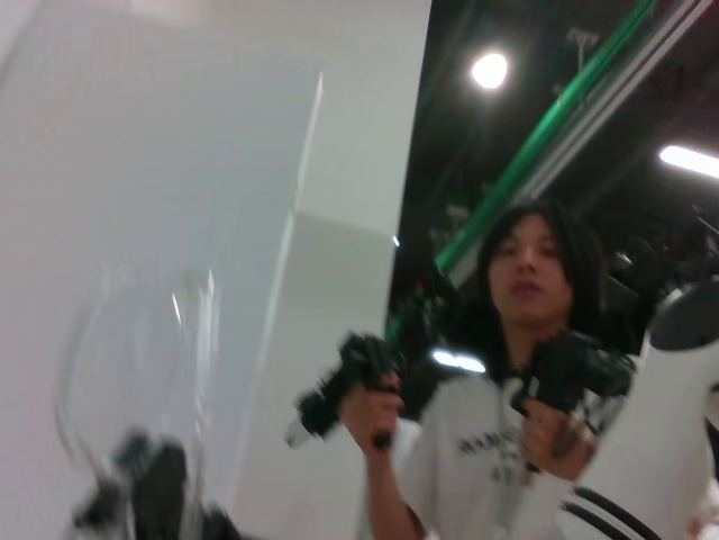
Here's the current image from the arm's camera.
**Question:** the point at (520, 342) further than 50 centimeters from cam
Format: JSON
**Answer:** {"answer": true}

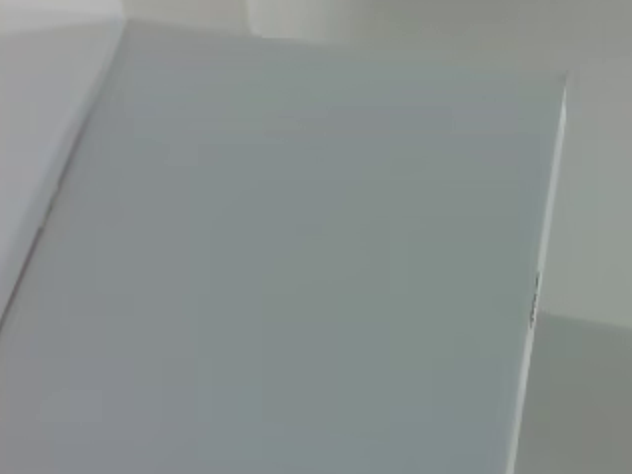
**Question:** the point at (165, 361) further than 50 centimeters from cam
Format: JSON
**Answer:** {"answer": true}

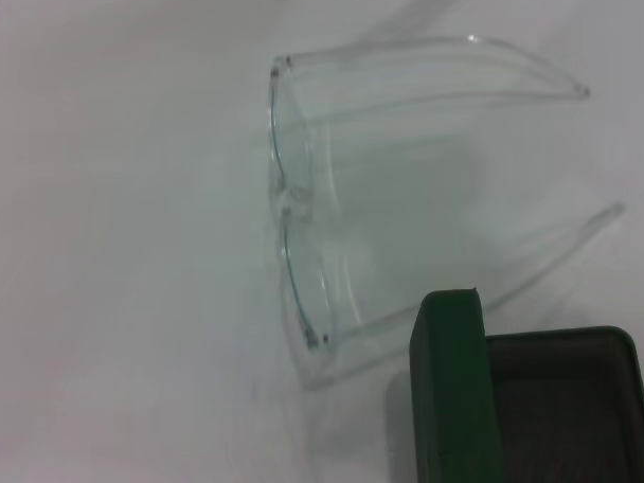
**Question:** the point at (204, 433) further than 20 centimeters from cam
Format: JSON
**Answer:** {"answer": true}

